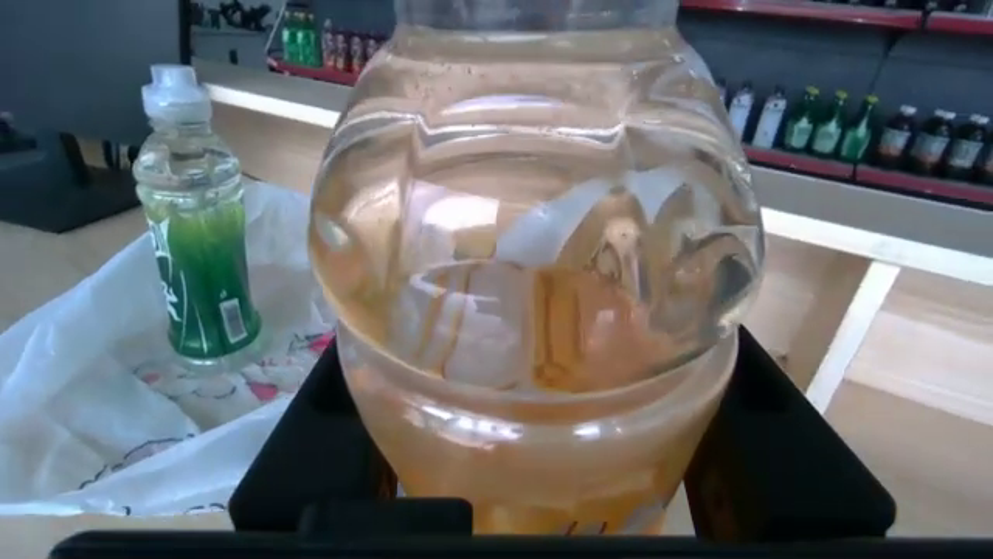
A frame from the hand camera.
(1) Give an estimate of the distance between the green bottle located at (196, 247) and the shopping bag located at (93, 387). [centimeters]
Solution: 13.1 cm
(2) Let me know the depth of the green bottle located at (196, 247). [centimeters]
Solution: The camera is 36.6 cm from the green bottle located at (196, 247).
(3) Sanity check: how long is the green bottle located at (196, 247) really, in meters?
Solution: It comes to about 0.216 m.
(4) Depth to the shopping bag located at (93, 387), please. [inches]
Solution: The depth is 14.8 in.
